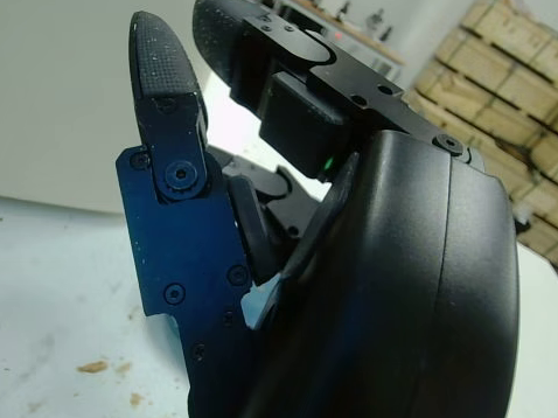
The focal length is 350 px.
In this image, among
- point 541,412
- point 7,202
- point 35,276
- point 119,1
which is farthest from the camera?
point 541,412

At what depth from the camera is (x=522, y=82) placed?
8.367ft

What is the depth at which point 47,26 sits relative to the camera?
15.4 centimetres

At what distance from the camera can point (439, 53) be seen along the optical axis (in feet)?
8.93

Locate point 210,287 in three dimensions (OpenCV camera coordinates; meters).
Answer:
(-0.015, 0.017, 0.077)

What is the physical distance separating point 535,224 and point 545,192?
26.1 cm

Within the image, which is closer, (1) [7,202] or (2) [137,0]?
(2) [137,0]

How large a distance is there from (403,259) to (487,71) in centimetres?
306.8

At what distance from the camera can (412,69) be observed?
2.87m

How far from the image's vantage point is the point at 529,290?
510 millimetres

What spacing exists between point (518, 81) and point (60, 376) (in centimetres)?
315.6

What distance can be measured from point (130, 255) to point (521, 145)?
125.67 inches

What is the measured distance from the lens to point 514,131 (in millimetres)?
2682

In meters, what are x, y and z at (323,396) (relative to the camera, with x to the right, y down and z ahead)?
(0.007, 0.029, 0.055)

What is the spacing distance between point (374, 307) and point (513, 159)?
312.2 centimetres

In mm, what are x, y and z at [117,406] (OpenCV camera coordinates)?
(-75, 92, 160)

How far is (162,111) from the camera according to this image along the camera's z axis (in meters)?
0.08

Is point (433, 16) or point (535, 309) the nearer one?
point (535, 309)

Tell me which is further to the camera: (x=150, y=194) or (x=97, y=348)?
(x=97, y=348)

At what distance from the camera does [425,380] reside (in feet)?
0.18

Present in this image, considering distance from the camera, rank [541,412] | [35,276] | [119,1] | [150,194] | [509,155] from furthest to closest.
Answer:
[509,155]
[541,412]
[35,276]
[119,1]
[150,194]

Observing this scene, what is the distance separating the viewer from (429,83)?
2.69 metres

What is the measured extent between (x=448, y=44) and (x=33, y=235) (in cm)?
309.1
